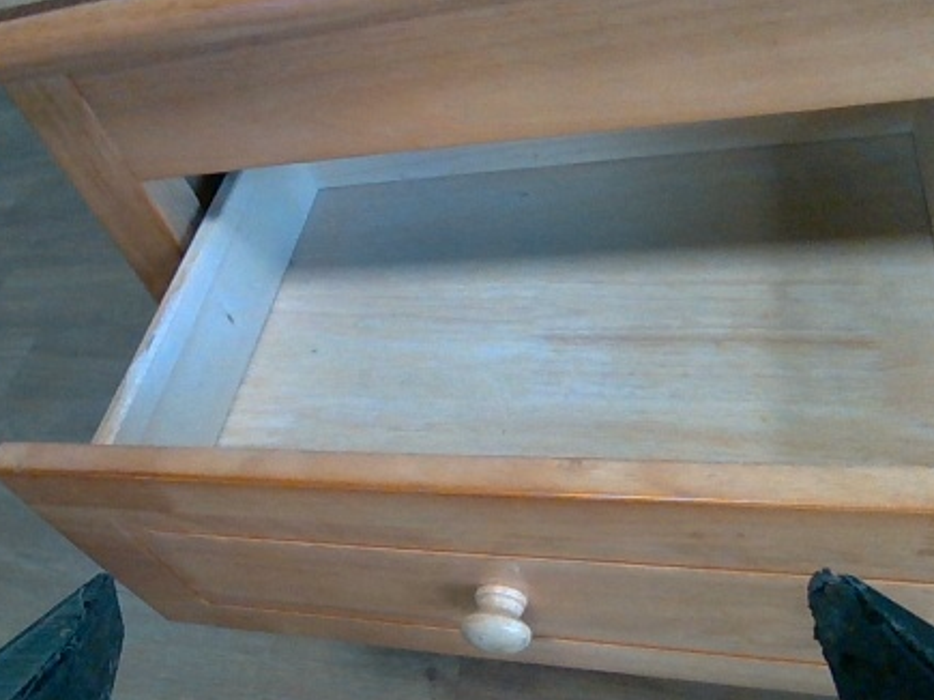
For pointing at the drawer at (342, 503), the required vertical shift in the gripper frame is down.
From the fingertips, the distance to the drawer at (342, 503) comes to 6.9 inches.
